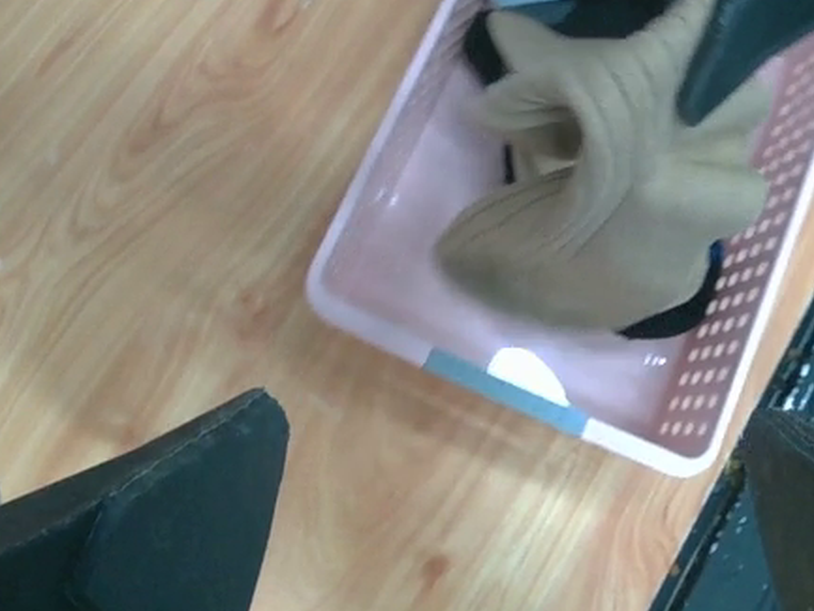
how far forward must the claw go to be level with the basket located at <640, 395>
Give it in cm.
18.1 cm.
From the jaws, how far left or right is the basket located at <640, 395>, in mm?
70 mm right, more or less.
